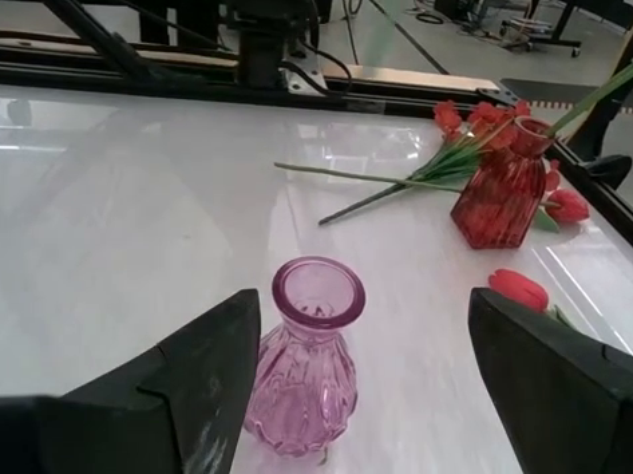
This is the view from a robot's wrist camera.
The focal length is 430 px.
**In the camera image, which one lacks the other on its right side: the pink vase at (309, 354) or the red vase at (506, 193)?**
the red vase

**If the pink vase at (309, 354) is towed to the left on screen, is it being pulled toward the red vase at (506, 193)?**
no

